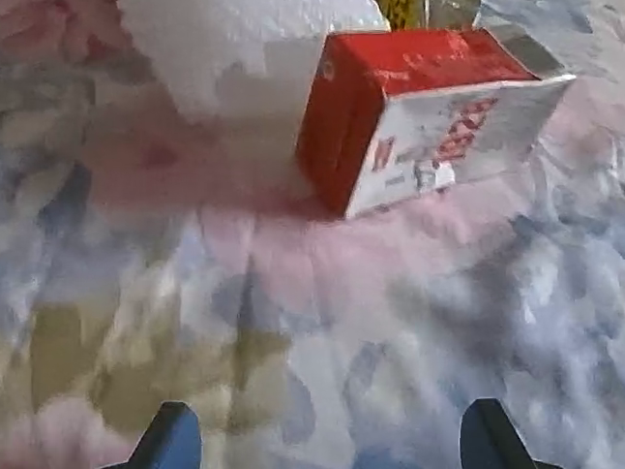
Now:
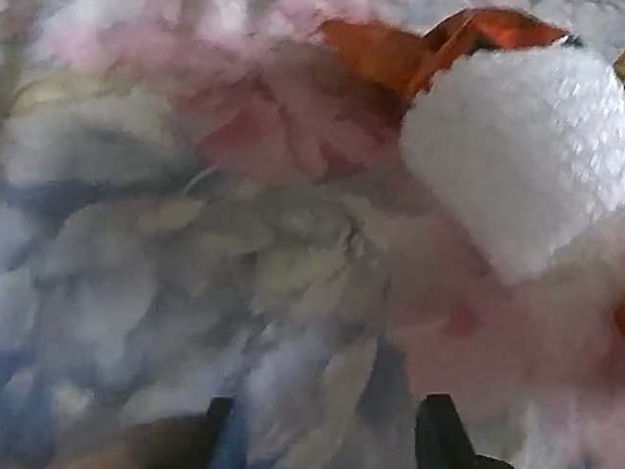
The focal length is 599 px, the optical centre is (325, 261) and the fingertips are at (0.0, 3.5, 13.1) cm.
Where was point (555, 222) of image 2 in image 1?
[212, 57]
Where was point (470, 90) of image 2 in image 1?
out of view
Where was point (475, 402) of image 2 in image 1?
[139, 215]
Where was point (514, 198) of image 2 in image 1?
[184, 43]
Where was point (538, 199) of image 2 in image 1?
[200, 39]
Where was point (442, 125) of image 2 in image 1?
out of view
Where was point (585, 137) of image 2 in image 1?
out of view
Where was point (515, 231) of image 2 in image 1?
[187, 72]
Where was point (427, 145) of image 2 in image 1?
[130, 17]
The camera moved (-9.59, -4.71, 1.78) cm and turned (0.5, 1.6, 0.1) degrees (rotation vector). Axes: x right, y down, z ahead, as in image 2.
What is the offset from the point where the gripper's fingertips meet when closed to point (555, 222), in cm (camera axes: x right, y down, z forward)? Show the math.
Match in image 1: (212, 57)
Lens distortion: noticeable, but triangulation still works here
Corrected for the turn = (212, 57) rotated by (-0.5, -1.6, -0.1) degrees = (195, 62)
Parallax in x = 195 - 555 = -360 px
Pixels from centre = 195 - 325 = -130 px
Depth = (focal length × move right - pixels from centre × move ahead) / parallax = (599 × (-9.59) - (-130) × 1.78) / (-360) = (-5744.41 - (-231.4)) / (-360) = -5513.01 / (-360) = 15.3 cm
Right of the camera ≈ 6.2 cm
Down from the camera ≈ -1.0 cm
From the fingertips = (right, down, depth) - fingertips = (6.2, -1.0, 15.3) - (0.0, 3.5, 13.1) = (6.2, -4.5, 2.2) cm
Would closing now pinch that exact spot? no
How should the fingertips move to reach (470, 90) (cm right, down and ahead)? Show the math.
Match in image 1: out of view, so can't triangulate
Depth ≈ 14.9 cm
Right of the camera ≈ 3.8 cm
Down from the camera ≈ -4.5 cm
From the fingertips = (right, down, depth) - fingertips = (3.8, -4.5, 14.9) - (0.0, 3.5, 13.1) = (3.8, -8.0, 1.8) cm
Would closing now pinch that exact spot? no
